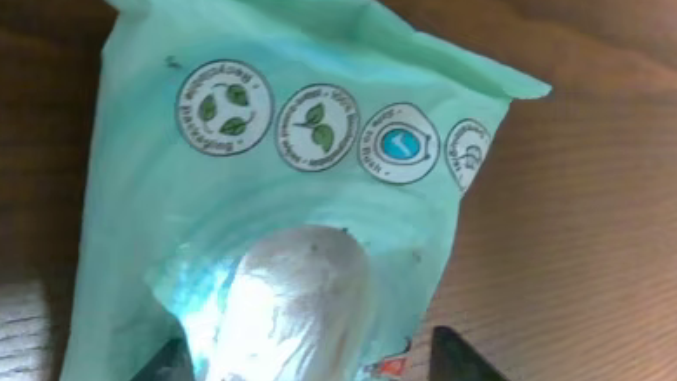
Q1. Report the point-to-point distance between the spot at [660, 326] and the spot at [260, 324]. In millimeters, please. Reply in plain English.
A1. Around 255 mm, point to point.

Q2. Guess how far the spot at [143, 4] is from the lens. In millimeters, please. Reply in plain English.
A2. Roughly 80 mm.

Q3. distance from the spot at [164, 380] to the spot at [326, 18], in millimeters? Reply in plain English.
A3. 63 mm

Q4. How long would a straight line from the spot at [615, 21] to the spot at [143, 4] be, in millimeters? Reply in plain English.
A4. I'd say 161 mm.

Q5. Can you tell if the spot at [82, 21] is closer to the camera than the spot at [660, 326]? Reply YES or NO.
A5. YES.

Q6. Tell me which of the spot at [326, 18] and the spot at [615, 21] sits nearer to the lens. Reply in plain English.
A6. The spot at [326, 18] is the nearer one.

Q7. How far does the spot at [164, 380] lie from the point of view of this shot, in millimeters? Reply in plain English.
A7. The camera is 79 mm from the spot at [164, 380].

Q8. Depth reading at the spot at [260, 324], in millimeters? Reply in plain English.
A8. Somewhere near 94 mm.

